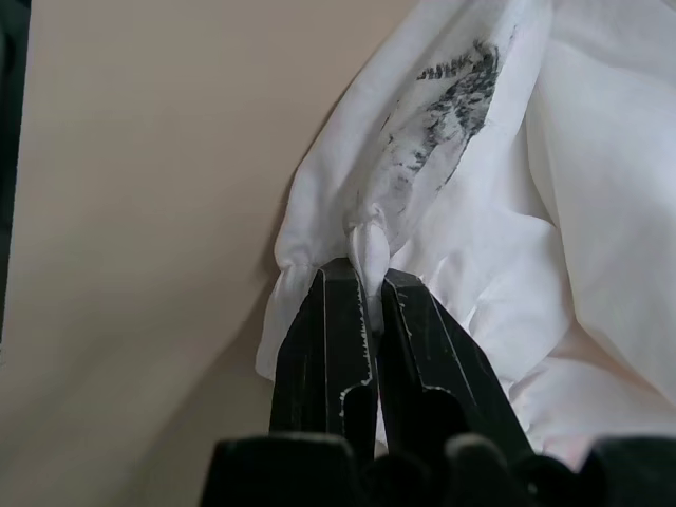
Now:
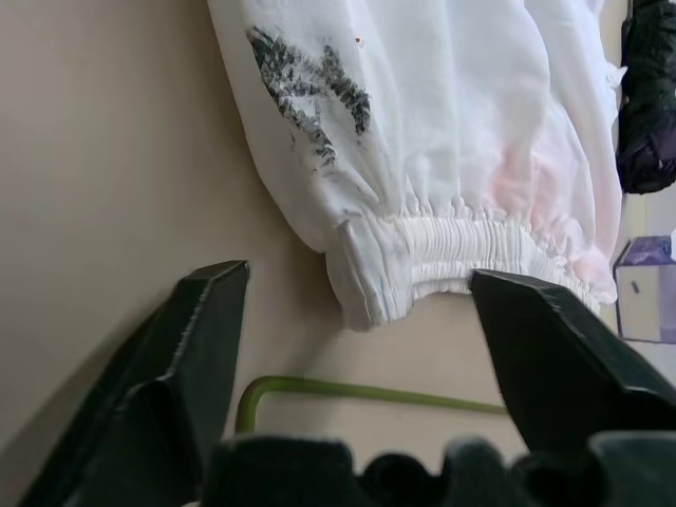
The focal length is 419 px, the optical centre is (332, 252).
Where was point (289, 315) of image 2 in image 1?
out of view
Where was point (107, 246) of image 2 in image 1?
out of view
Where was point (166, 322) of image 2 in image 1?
on the gripper
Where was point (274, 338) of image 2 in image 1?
out of view
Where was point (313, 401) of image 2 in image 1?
out of view
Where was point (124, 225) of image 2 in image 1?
out of view
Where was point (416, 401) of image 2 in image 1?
out of view
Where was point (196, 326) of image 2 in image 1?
on the gripper
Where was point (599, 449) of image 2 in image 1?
on the gripper
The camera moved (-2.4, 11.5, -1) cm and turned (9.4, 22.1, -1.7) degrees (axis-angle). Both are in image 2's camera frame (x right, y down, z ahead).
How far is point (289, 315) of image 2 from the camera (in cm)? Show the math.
Same point in image 1: out of view, so can't triangulate
Depth by eye ≈ 11.6 cm
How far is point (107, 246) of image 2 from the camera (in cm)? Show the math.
Same point in image 1: out of view, so can't triangulate
Depth by eye ≈ 8.7 cm
